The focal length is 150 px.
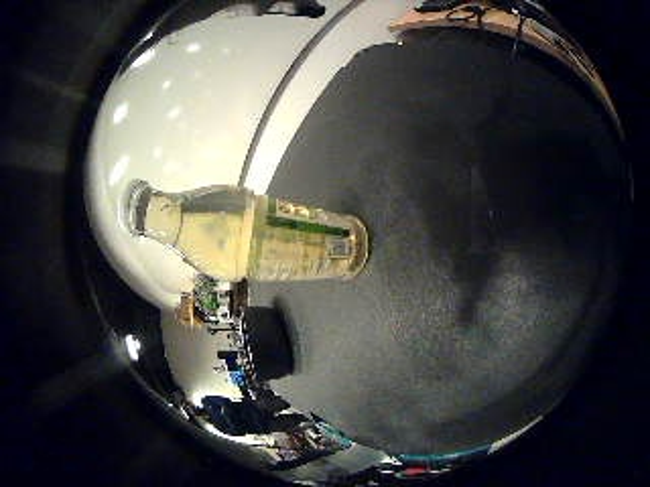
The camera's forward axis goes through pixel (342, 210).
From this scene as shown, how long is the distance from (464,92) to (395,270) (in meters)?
0.196

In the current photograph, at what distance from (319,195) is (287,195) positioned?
7.97 inches

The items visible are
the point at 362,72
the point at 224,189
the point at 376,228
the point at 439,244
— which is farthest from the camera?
the point at 362,72

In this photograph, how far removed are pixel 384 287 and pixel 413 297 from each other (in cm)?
3.0

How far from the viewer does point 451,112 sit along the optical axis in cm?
12.3

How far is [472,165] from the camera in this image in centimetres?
10.1

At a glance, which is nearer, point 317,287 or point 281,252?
point 281,252

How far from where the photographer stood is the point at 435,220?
4.51 inches

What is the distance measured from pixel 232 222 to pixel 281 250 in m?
0.037

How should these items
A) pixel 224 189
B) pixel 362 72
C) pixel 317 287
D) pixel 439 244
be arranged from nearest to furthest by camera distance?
pixel 224 189 < pixel 439 244 < pixel 317 287 < pixel 362 72

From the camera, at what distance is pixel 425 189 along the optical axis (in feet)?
0.420

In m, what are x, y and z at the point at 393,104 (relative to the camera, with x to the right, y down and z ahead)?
(0.052, -0.142, 0.190)

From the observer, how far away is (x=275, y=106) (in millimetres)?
497

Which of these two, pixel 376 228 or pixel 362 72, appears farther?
pixel 362 72

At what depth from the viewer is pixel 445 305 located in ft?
0.290

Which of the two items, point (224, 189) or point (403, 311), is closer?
point (224, 189)

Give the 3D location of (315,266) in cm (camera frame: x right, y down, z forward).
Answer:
(-3.2, 5.1, 11.5)

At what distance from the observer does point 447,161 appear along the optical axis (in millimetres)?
118

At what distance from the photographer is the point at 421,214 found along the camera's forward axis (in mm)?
126

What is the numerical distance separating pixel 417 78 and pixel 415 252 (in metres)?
0.229

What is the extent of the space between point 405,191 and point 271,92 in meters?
0.634

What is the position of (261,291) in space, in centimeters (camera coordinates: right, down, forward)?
(-33.9, 31.3, 43.8)

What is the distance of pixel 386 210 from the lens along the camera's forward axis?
0.503 feet
